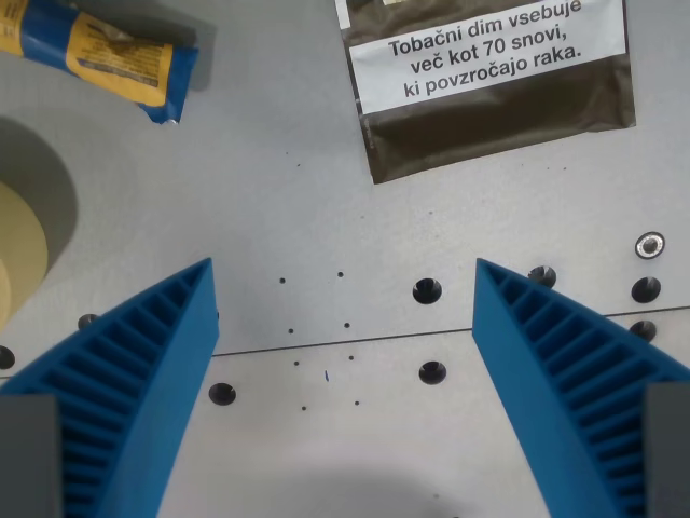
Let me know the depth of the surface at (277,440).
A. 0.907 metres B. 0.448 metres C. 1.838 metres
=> B.
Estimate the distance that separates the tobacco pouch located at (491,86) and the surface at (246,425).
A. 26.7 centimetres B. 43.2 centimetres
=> A.
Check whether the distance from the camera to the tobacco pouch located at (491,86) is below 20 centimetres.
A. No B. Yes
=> A.
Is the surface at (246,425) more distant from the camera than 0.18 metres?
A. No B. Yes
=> B.
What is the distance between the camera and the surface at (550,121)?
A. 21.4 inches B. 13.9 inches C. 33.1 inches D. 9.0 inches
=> B.
